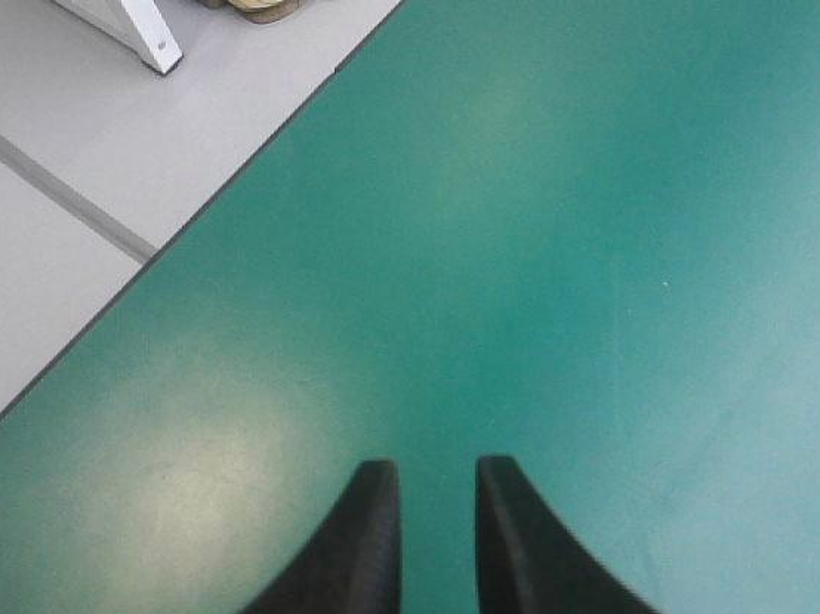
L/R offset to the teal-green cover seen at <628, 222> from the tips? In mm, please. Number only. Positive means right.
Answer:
71
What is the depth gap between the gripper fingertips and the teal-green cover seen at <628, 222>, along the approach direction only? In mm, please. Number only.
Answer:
155
